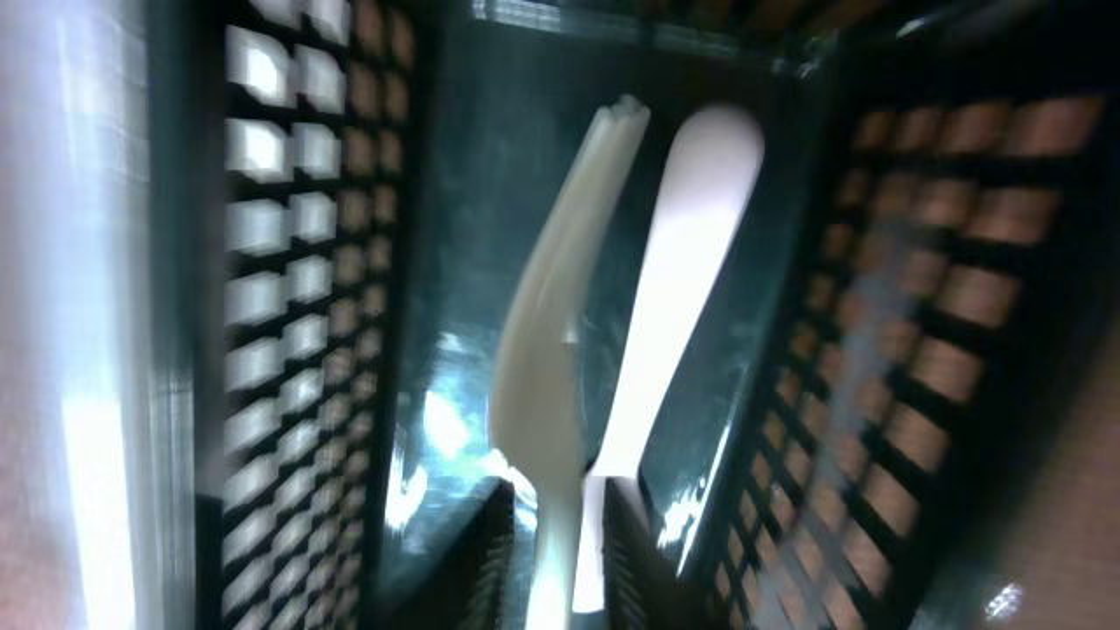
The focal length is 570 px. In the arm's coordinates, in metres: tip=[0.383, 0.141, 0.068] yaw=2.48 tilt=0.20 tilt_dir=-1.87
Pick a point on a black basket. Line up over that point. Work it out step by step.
Black basket: pixel (919, 268)
Going straight down, the gripper lands at: (572, 376)
Error right in the image ≈ 0.065 m
Error up in the image ≈ 0.040 m
Image right, in the arm's axes = (cos(yaw), sin(yaw)) = (cos(2.48), sin(2.48)) = (-0.789, 0.614)
Image up, in the arm's axes = (-sin(yaw), cos(yaw)) = (-0.614, -0.789)
Move = error right × image right + error up × image up = 0.065 × (-0.789, 0.614) + 0.040 × (-0.614, -0.789) = (-0.076, 0.008) m
Goal = tip + move = (0.383, 0.141) + (-0.076, 0.008) = (0.307, 0.149) m
Length of the move = √((-0.076)² + 0.008²) = 0.076 m
Lined up before moving (within 0.02 m)? 0.076 ≥ 0.02, so no
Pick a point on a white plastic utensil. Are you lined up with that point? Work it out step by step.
White plastic utensil: pixel (713, 163)
Going straight down, the gripper lands at: (572, 376)
Error right in the image ≈ 0.035 m
Error up in the image ≈ 0.059 m
Image right, in the arm's axes = (cos(yaw), sin(yaw)) = (cos(2.48), sin(2.48)) = (-0.789, 0.614)
Image up, in the arm's axes = (-sin(yaw), cos(yaw)) = (-0.614, -0.789)
Move = error right × image right + error up × image up = 0.035 × (-0.789, 0.614) + 0.059 × (-0.614, -0.789) = (-0.064, -0.025) m
Goal = tip + move = (0.383, 0.141) + (-0.064, -0.025) = (0.319, 0.116) m
Length of the move = √((-0.064)² + (-0.025)²) = 0.069 m
Lined up (within 0.02 m)? 0.069 ≥ 0.02, so no
